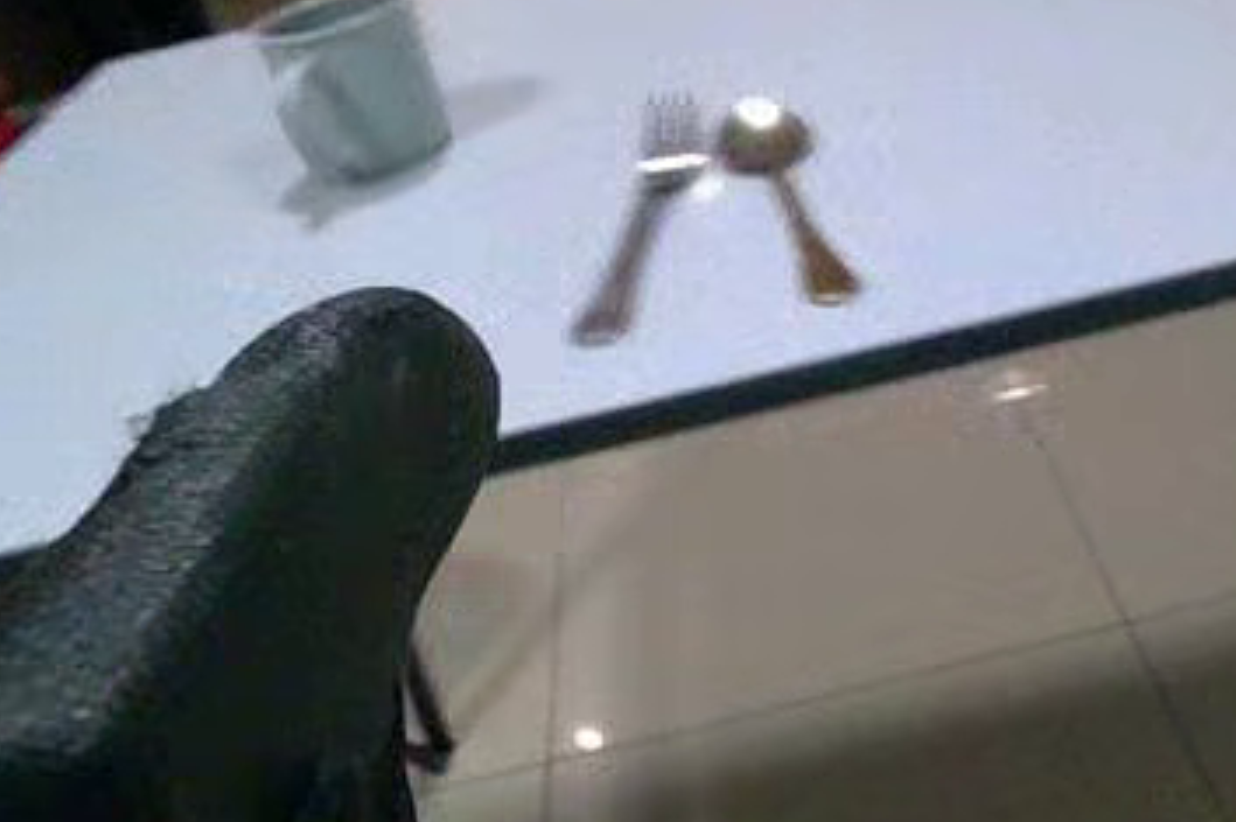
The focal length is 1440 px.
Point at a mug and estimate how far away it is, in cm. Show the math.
Pixel: (351, 78)
Opposite edges: (276, 108), (427, 62)
Size in pixels = √((427 - 276)² + (108 - 62)²) = 158 px
Real size ≈ 6.8 cm
Depth = focal length · real size / size in pixels = 1440 · 6.8 / 158 = 62.0 cm
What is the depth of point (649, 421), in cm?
43.3
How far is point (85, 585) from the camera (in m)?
0.066
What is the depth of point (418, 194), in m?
0.627
